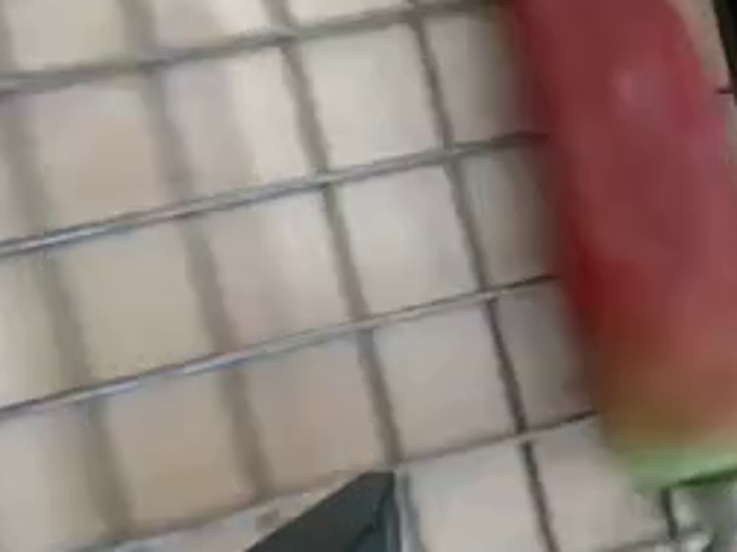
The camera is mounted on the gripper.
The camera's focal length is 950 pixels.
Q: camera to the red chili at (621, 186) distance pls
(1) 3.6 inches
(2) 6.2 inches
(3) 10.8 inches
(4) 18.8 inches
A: (2)
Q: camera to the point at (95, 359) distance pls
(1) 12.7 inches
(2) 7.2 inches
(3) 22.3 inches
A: (2)
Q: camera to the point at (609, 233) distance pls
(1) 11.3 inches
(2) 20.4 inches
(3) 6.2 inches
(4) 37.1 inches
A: (3)
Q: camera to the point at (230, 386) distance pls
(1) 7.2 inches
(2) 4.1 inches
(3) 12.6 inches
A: (1)
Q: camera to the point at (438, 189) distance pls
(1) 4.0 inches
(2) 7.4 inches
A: (2)
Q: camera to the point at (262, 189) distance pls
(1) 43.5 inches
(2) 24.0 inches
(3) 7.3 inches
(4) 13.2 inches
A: (3)
